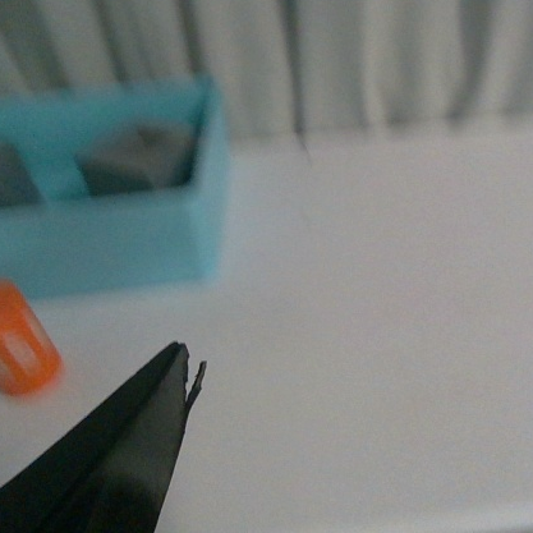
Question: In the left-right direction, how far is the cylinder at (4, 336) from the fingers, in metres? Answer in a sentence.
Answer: To line the gripper up with the cylinder at (4, 336), it needs to move 0.229m to the left.

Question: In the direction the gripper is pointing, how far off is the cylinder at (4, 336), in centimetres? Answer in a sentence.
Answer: The remaining forward travel before the fingers are even with the cylinder at (4, 336) is 18.1cm.

